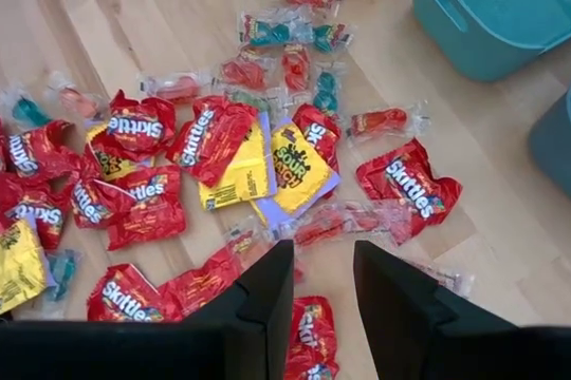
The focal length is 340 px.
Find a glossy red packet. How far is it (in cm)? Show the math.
Position in the image: (210, 137)
Opposite edges: (189, 172), (230, 102)
Size in pixels = sqrt((230 - 189)^2 + (172 - 102)^2) = 81 px
Actual size: about 7.8 cm
Depth = focal length * actual size / size in pixels = 340 * 7.8 / 81 = 32.7 cm
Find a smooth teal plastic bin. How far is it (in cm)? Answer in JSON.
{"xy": [497, 51], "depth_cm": 25.8}
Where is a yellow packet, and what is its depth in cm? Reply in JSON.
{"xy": [15, 278], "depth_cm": 31.3}
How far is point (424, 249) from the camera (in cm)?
29.8
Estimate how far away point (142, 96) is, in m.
0.340
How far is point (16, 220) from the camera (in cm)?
33.5
